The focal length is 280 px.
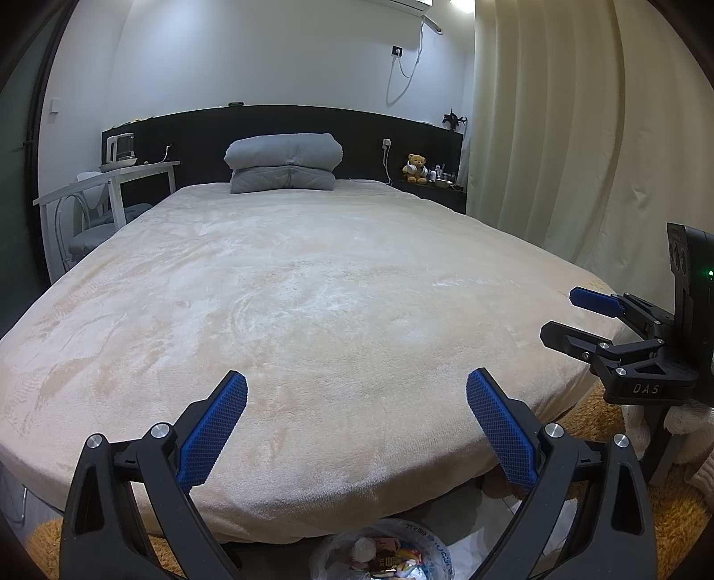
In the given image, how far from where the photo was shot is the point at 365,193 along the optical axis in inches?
56.85

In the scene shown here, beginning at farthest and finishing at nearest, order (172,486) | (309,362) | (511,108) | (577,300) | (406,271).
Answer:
(511,108)
(406,271)
(309,362)
(577,300)
(172,486)

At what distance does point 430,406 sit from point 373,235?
0.500 meters

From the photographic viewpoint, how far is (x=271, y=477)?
0.608ft

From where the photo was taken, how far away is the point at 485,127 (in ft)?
5.554

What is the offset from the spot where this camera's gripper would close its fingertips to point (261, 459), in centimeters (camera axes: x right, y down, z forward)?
(-8.2, 10.1, 6.3)

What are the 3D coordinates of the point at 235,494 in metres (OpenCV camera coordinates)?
(-0.101, 0.161, 0.167)

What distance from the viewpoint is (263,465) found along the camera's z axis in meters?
0.191

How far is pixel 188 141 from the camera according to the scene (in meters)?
1.430

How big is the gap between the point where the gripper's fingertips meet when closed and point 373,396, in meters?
0.146

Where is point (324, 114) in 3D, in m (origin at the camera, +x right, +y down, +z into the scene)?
(-0.255, -1.350, 1.697)

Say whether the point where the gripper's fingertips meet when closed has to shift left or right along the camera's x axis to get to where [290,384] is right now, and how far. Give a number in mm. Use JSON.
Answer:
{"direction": "left", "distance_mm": 67}

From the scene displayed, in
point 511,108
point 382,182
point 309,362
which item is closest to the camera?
point 309,362

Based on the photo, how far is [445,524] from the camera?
46.8cm

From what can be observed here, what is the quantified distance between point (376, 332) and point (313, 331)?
0.077 m

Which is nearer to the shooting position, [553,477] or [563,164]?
[553,477]

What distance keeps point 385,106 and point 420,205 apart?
1.316m

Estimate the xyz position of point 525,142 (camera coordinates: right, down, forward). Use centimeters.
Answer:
(114.5, -107.2, 142.6)

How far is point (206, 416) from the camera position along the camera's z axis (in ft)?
0.235

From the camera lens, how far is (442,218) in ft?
3.262

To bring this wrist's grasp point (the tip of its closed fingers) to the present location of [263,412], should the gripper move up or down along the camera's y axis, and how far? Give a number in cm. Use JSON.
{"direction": "down", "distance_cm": 7.0}

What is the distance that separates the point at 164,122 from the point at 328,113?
1.226 metres

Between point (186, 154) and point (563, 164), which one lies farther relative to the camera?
point (186, 154)

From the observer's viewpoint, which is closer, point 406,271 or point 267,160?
point 406,271

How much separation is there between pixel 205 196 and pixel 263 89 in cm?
101.1

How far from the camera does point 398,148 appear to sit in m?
2.009

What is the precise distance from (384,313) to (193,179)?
192.3cm
